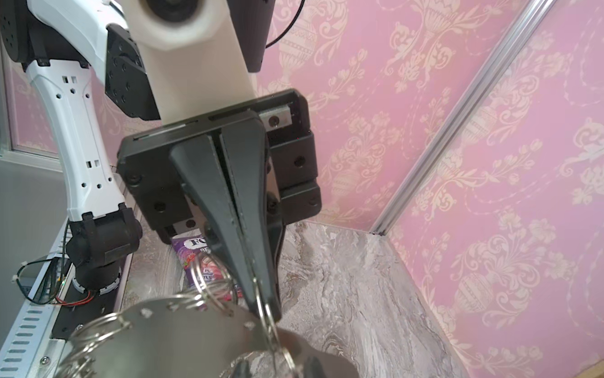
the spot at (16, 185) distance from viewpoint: 55.0 centimeters
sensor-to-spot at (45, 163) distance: 62.3 centimeters
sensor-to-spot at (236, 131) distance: 14.0 centimeters
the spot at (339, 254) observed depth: 82.7 centimeters
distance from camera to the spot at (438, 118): 86.8 centimeters
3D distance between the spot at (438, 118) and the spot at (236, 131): 84.1 centimeters
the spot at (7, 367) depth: 35.1 centimeters
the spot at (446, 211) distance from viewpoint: 86.3 centimeters
